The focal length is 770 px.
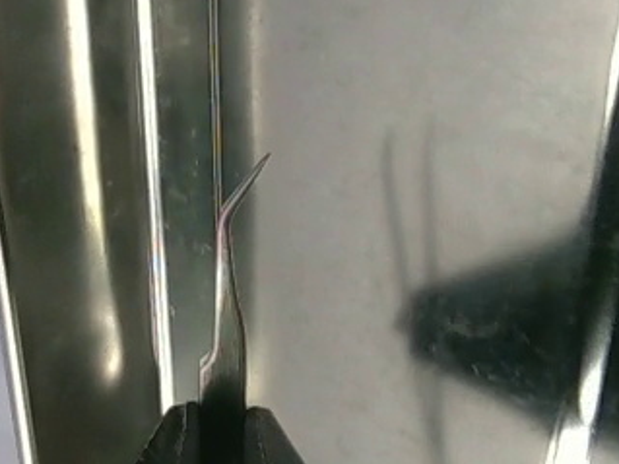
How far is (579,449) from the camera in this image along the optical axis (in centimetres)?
14.1

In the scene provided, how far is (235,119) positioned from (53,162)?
0.147 feet

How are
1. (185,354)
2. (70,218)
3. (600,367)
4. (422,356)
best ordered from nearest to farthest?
(600,367)
(422,356)
(70,218)
(185,354)

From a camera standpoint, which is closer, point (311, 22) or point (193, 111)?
point (311, 22)

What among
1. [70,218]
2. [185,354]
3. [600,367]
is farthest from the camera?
[185,354]

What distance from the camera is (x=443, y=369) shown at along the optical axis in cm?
15.7

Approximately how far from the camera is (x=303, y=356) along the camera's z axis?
18.3cm

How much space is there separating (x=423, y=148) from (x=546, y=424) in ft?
0.186

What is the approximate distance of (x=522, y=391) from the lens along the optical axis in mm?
146

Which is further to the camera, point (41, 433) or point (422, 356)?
point (41, 433)

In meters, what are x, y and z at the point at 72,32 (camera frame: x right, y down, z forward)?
(-0.055, -0.046, 0.180)

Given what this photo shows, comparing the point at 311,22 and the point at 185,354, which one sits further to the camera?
the point at 185,354

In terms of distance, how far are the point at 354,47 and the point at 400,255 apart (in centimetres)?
4.2

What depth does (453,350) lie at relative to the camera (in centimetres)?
15.5

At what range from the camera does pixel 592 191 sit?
0.432 feet

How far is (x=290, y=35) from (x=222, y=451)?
3.42 inches

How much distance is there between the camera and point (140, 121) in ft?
0.654

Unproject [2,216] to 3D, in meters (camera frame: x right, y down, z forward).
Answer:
(-0.071, -0.004, 0.173)

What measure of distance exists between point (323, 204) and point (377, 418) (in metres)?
0.049

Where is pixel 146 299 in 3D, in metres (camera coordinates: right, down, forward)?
(-0.046, 0.019, 0.210)

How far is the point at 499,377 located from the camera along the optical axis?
149mm

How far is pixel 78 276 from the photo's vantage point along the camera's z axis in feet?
0.626

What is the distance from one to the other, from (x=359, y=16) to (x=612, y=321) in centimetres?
7.3
